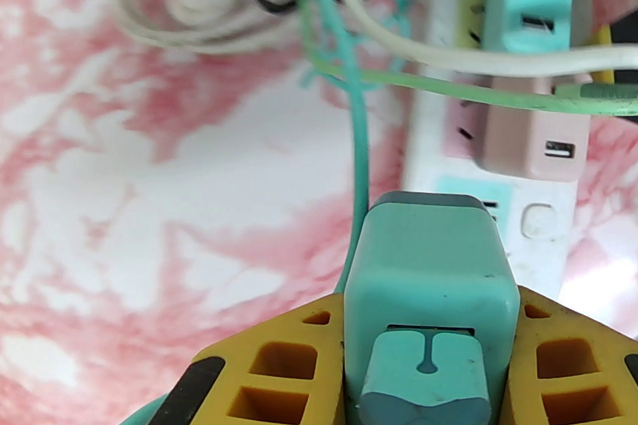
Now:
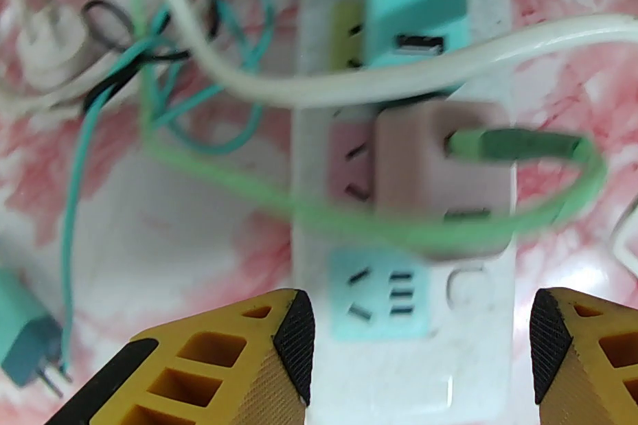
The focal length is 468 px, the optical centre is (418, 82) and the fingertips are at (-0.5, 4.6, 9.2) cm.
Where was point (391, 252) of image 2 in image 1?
[485, 184]
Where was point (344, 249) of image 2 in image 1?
[449, 176]
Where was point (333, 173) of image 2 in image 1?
[450, 116]
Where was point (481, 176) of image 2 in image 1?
[572, 121]
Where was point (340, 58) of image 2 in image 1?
[464, 29]
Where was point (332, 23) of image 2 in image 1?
[459, 2]
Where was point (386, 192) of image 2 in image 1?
[495, 135]
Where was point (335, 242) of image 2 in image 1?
[443, 169]
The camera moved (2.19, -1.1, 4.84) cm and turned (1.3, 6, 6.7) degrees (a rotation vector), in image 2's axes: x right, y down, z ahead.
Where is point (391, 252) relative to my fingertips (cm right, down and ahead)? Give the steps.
Same point in image 1: (485, 184)
Lens distortion: too large to triangulate
Depth by eye ~ 14.6 cm
Right of the camera ~ -0.9 cm
Down from the camera ~ 5.6 cm
From the fingertips = (right, down, depth) - fingertips = (-0.9, 5.6, 14.6) - (-0.5, 4.6, 9.2) = (-0.4, 1.0, 5.4) cm
Between the fingers? no
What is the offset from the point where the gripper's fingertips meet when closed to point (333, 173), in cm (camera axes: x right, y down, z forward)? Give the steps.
Same point in image 1: (450, 116)
Lens distortion: small
With the camera's turn undone = (450, 116) rotated by (-1.3, -6, -6.7) degrees = (405, 125)
Disparity in x = 405 - 333 = 72 px
Pixels from centre = 405 - 418 = -13 px
Depth = (focal length * move right - pixels from centre * move ahead) / disparity = (468 * 2.19 - (-13) * 4.84) / 72 = (1024.92 - (-62.92)) / 72 = 1087.84 / 72 = 15.1 cm
Right of the camera = (x - centre x) * depth / focal length = (333 - 418) * 15.1 / 468 = -2.7 cm
Down from the camera = (y - centre y) * depth / focal length = (173 - 82) * 15.1 / 468 = 2.9 cm
From the fingertips = (right, down, depth) - fingertips = (-2.7, 2.9, 15.1) - (-0.5, 4.6, 9.2) = (-2.2, -1.7, 5.9) cm
Between the fingers? no
